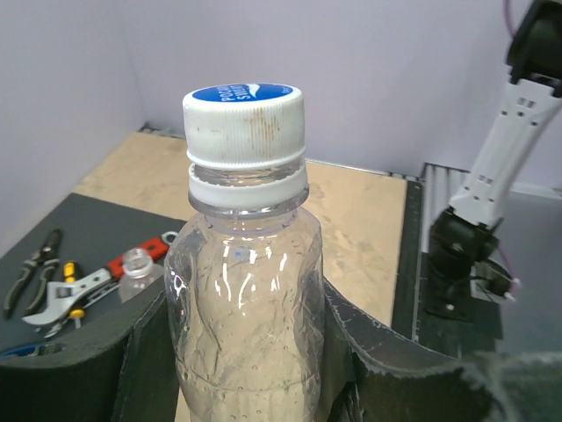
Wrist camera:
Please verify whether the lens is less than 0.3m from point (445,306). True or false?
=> False.
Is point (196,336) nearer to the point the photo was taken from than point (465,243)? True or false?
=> True.
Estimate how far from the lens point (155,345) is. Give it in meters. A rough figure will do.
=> 0.10m.
